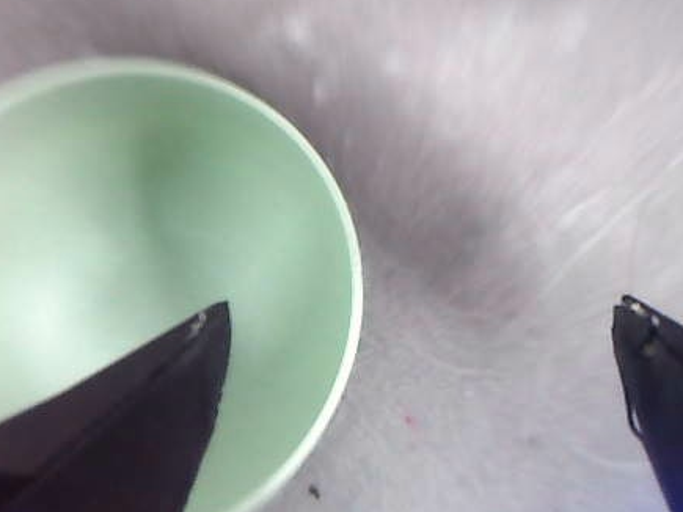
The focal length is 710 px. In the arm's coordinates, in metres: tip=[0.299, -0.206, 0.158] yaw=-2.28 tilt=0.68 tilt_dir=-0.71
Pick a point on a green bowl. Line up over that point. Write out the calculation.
Green bowl: at (99, 200)
Spot straight below the gripper: (424, 371)
Offset right in the image ≈ -0.123 m
Offset up in the image ≈ 0.062 m
Image right, in the arm's axes = (cos(yaw), sin(yaw)) = (cos(-2.28), sin(-2.28)) = (-0.651, -0.759)
Image up, in the arm's axes = (-sin(yaw), cos(yaw)) = (0.759, -0.651)
Move = offset right × image right + offset up × image up = -0.123 × (-0.651, -0.759) + 0.062 × (0.759, -0.651) = (0.127, 0.053) m
Target = tip + move = (0.299, -0.206) + (0.127, 0.053) = (0.426, -0.153) m
Length of the move = √(0.127² + 0.053²) = 0.138 m
Lined up already (within 0.02 m)? 0.138 ≥ 0.02, so no
